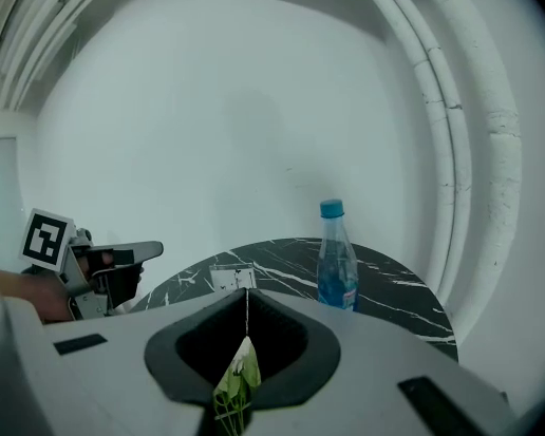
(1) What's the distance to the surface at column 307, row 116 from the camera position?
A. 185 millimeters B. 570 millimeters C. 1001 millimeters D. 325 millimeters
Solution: B. 570 millimeters
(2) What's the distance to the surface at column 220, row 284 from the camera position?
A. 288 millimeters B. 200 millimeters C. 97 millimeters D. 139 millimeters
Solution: A. 288 millimeters
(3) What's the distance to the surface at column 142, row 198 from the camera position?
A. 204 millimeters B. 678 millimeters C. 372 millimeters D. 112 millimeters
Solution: B. 678 millimeters
